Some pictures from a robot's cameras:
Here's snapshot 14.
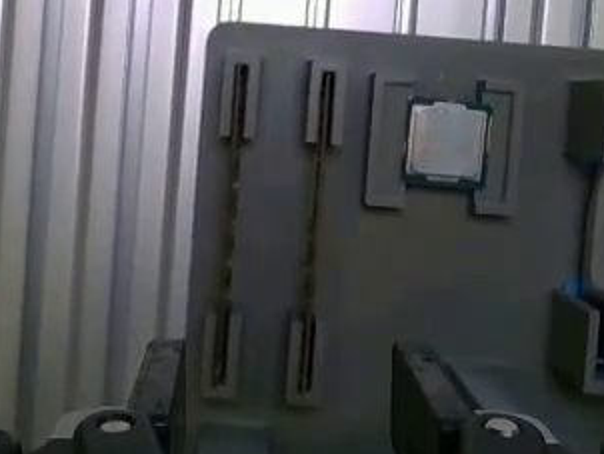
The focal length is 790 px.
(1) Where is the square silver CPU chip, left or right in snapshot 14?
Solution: right
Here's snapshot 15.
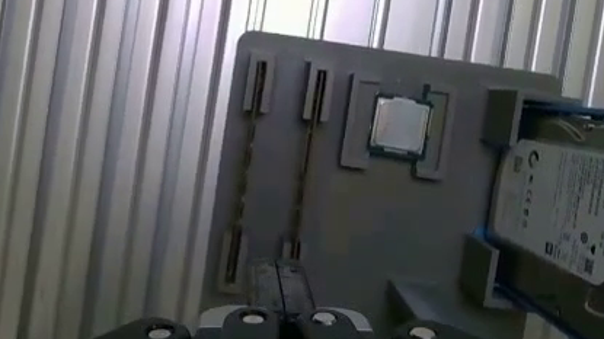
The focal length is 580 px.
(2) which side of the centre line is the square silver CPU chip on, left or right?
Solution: right
